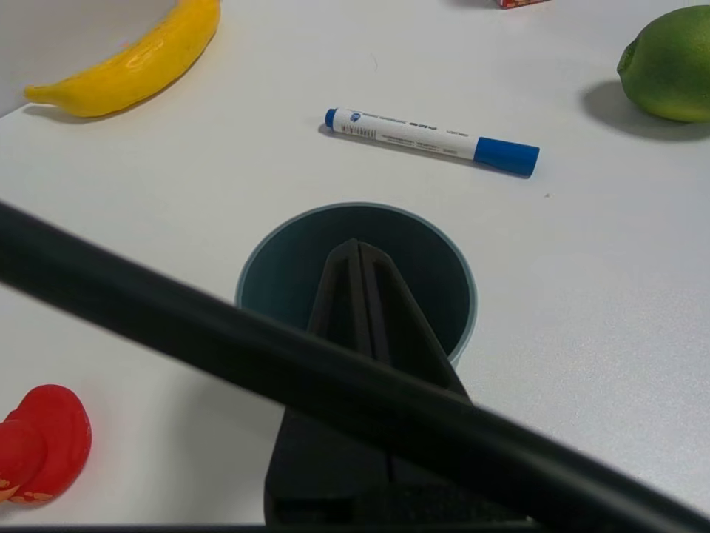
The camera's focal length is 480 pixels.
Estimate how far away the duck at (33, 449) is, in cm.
21.2
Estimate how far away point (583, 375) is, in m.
0.225
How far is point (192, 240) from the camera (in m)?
0.299
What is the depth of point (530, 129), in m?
0.326
